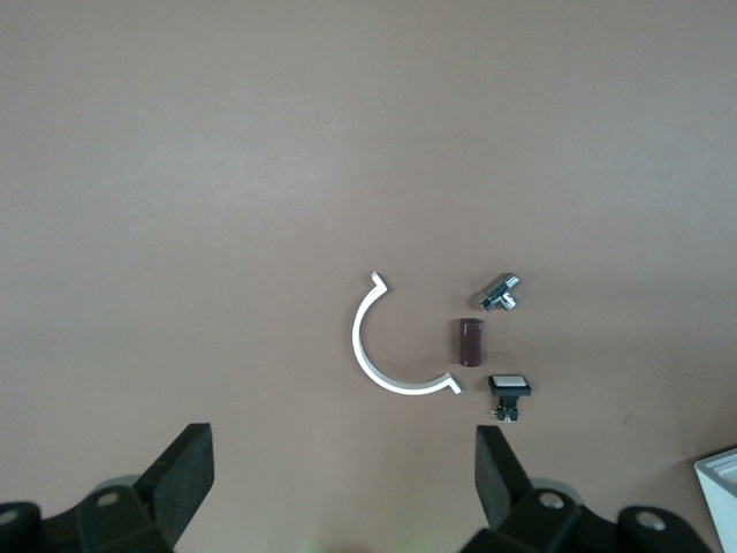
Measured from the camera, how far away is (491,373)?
2.050 feet

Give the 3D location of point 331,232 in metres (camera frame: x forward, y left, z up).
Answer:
(0.608, 0.056, 0.067)

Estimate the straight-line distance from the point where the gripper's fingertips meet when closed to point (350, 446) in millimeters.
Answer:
519

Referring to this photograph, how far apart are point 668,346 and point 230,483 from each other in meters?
0.659

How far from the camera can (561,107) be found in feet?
1.873

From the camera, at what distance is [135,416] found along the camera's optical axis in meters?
0.661

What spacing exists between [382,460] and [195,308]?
1.144 ft

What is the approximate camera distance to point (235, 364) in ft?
2.105

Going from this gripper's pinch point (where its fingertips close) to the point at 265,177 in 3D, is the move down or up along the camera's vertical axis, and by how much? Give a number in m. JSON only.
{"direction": "up", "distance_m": 0.202}

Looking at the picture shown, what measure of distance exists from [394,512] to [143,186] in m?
0.592

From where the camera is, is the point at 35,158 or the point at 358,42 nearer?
the point at 358,42

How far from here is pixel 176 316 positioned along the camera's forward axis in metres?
0.636

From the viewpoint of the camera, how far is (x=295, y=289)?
2.040ft

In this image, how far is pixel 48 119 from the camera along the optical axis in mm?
605

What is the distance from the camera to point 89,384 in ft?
2.156

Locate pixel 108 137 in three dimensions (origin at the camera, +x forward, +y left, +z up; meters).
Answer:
(0.605, 0.360, 0.196)

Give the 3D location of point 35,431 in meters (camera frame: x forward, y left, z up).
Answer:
(0.672, 0.512, -0.228)

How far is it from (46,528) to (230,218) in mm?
544

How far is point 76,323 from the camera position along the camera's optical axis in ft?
2.115

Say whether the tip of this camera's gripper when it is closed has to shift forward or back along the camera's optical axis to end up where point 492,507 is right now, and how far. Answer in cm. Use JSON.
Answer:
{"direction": "back", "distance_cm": 3.6}

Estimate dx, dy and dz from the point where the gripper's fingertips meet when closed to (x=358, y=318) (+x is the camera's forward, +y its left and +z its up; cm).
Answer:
(43.8, 0.8, 1.2)

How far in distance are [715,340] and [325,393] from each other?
54.3 cm

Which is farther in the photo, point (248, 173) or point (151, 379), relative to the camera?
point (151, 379)

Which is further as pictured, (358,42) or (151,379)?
(151,379)

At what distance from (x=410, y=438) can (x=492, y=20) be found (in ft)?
1.876
